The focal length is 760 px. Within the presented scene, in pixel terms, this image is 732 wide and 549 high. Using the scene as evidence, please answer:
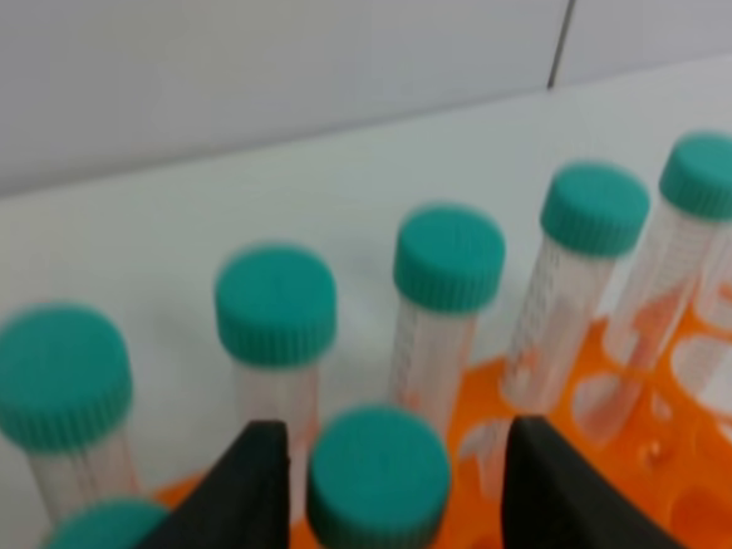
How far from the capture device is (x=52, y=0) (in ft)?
0.976

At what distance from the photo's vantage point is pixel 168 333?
296 millimetres

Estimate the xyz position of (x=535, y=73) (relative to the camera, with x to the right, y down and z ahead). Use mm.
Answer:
(98, -117, 445)

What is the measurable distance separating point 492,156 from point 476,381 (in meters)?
0.222

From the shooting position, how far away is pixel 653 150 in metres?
0.422

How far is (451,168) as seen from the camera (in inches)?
15.51

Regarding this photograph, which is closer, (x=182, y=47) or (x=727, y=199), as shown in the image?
(x=727, y=199)

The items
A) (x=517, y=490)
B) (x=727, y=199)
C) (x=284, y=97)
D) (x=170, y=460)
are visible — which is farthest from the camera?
(x=284, y=97)

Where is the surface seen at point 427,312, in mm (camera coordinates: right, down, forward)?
(12, 8, 151)

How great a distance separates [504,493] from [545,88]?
39.6 centimetres

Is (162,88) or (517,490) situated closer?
(517,490)

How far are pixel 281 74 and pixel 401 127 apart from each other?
0.265ft

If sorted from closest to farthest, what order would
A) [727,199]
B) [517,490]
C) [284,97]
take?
[517,490]
[727,199]
[284,97]

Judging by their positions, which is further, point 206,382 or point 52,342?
point 206,382

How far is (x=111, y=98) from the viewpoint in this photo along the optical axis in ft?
1.100

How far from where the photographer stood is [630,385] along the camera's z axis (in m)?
0.215

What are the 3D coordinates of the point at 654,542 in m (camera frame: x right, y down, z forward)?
(0.031, 0.028, 0.080)

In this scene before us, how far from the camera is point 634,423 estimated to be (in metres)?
0.224

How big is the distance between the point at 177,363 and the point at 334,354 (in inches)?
2.30

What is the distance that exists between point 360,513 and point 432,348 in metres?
0.063

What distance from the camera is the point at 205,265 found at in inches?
12.84

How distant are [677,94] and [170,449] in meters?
0.374

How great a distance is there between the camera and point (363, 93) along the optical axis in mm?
397
